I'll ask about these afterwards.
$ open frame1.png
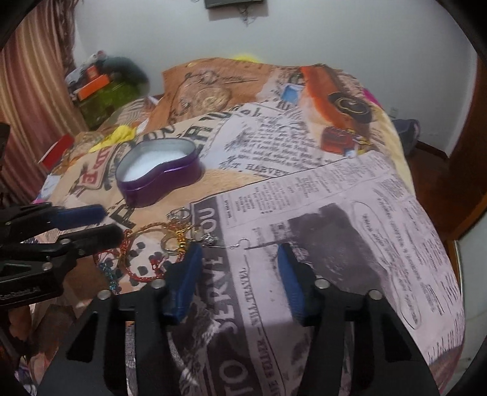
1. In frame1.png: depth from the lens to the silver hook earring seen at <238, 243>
0.147 metres
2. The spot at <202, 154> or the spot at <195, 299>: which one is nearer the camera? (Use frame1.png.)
the spot at <195, 299>
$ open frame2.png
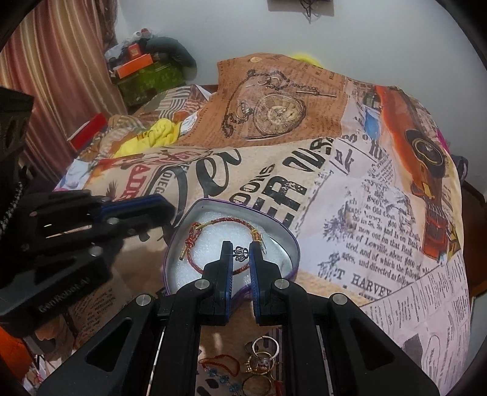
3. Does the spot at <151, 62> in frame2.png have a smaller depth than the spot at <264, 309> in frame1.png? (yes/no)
no
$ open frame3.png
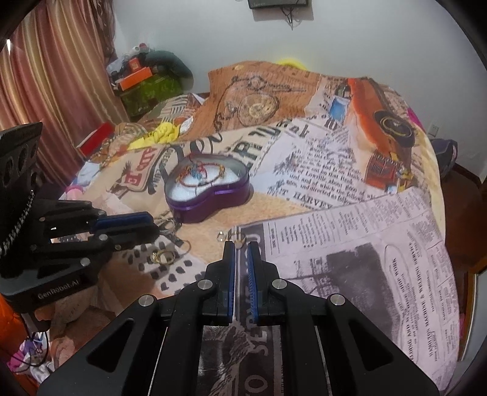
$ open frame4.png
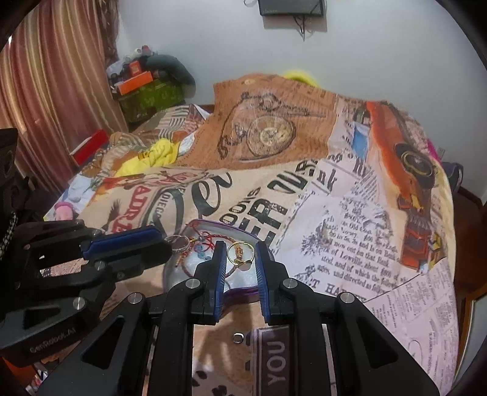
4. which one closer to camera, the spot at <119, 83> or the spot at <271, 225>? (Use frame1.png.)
the spot at <271, 225>
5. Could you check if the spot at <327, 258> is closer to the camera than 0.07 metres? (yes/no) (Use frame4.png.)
no
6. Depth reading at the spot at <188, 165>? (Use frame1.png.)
0.196 metres
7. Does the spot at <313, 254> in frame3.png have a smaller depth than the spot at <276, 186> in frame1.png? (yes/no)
yes
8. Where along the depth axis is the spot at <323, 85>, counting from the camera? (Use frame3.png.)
0.545 metres
